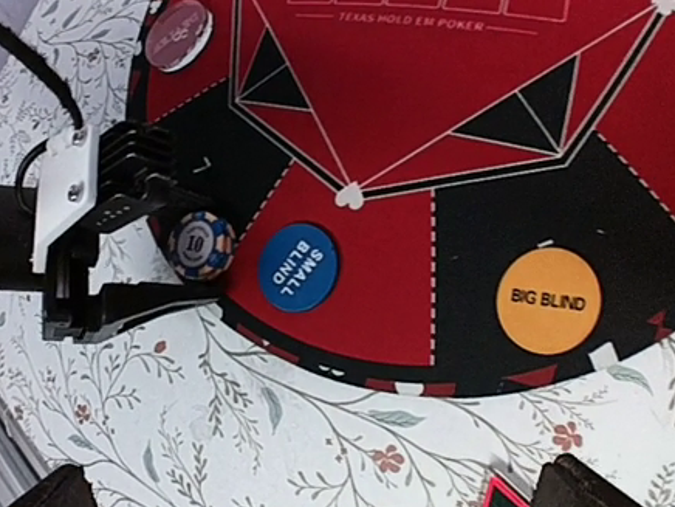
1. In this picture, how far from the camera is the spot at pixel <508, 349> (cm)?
Approximately 23.4 centimetres.
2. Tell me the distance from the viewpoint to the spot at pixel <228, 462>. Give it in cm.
That's 28.8 centimetres.
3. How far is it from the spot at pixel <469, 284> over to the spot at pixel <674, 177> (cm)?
I get 11.3 centimetres.
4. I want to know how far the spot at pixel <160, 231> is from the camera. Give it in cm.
That's 33.8 centimetres.
